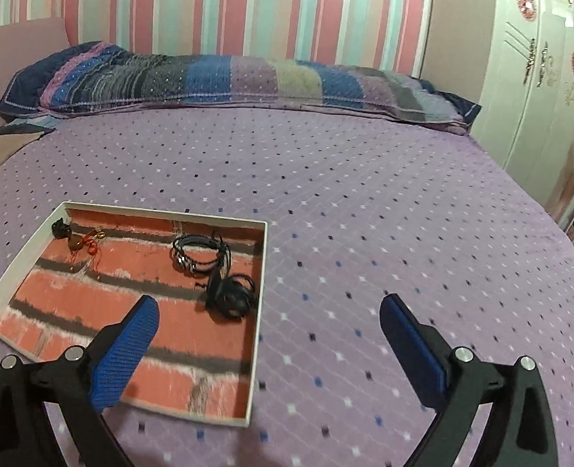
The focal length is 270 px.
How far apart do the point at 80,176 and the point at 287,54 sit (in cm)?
131.6

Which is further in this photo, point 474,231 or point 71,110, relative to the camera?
point 71,110

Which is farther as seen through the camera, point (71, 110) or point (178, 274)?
point (71, 110)

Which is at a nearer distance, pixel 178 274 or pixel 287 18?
pixel 178 274

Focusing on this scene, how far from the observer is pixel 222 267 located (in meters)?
0.319

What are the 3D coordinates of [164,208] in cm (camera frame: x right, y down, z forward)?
(-19.0, -3.8, 38.8)

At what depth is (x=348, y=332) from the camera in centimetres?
27.6

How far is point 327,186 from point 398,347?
1.390ft

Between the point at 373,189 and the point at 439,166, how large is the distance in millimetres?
336

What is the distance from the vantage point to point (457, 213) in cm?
49.3

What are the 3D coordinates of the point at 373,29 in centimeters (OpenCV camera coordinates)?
(54.6, -119.0, 120.1)

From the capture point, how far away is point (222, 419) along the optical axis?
163 millimetres

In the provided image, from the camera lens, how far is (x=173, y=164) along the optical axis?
1.623 ft

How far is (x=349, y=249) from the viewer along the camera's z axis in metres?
0.376

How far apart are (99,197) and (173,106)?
1.813 ft

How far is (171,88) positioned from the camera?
30.66 inches

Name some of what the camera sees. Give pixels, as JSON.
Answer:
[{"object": "white wardrobe", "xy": [537, 58]}]

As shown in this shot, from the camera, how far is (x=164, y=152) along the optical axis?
534 mm
